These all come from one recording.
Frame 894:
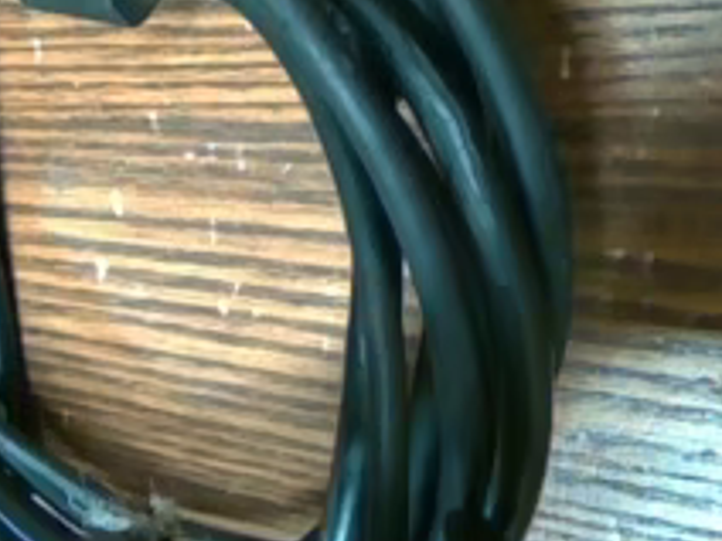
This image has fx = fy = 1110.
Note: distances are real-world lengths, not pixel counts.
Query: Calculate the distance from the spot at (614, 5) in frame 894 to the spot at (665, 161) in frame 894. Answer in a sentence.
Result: The direct distance between the spot at (614, 5) in frame 894 and the spot at (665, 161) in frame 894 works out to 1.6 cm.
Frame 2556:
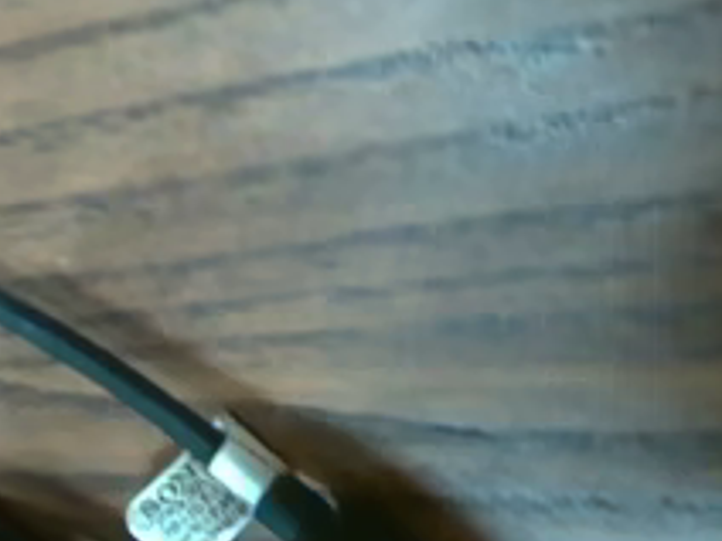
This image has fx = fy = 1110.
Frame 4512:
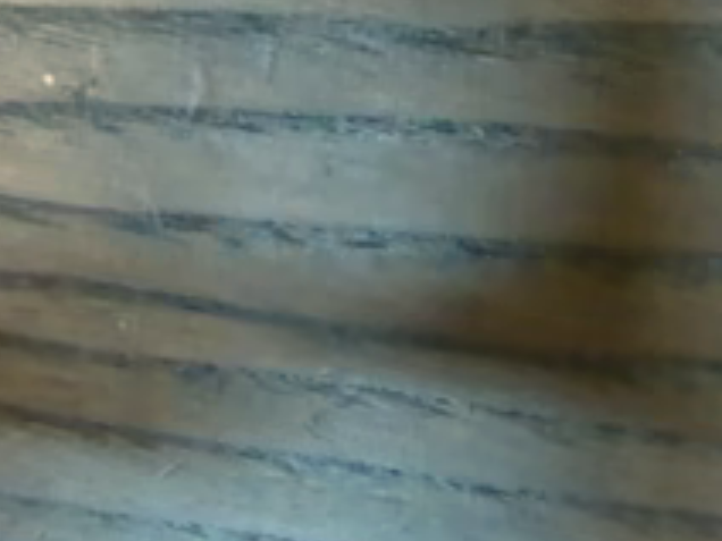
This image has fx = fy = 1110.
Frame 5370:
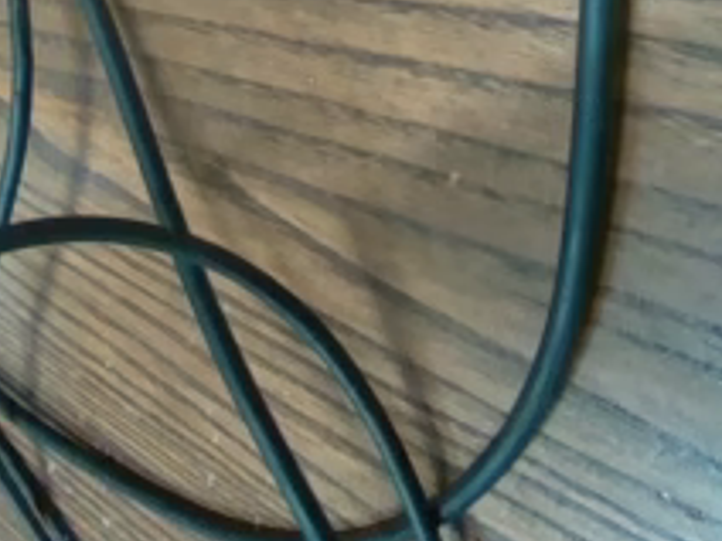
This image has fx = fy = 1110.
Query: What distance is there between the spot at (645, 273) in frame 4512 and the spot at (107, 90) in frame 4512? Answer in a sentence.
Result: The vector from the spot at (645, 273) in frame 4512 to the spot at (107, 90) in frame 4512 has a length of 5.2 cm.
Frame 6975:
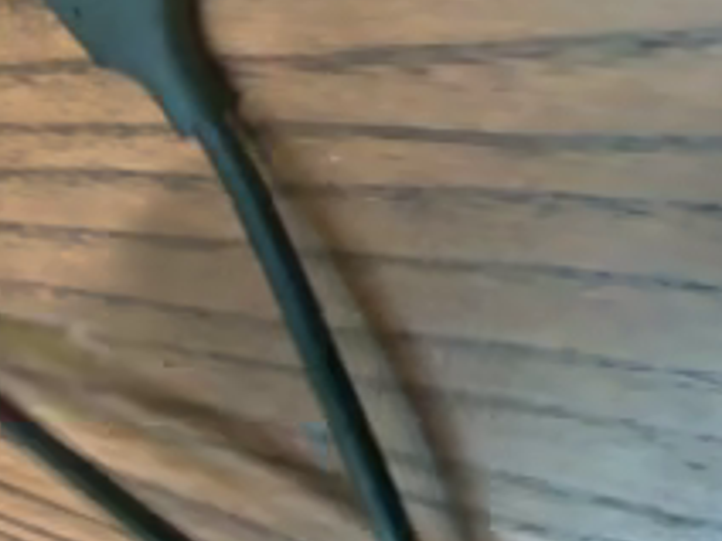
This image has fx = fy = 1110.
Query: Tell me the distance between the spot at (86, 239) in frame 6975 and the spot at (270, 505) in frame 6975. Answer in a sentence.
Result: The Euclidean distance from the spot at (86, 239) in frame 6975 to the spot at (270, 505) in frame 6975 measures 4.1 cm.
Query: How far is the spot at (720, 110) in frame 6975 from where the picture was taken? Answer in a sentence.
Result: The spot at (720, 110) in frame 6975 appears at a camera distance of 9.5 cm.
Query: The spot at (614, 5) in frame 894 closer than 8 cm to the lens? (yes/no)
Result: no
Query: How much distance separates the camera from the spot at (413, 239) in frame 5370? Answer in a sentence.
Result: The depth of the spot at (413, 239) in frame 5370 is 15.2 cm.
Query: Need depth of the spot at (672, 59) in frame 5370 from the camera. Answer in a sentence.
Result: The depth of the spot at (672, 59) in frame 5370 is 11.7 cm.
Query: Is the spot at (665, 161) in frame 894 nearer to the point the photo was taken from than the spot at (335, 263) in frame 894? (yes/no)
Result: yes
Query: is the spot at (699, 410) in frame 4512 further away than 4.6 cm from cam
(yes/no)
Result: yes
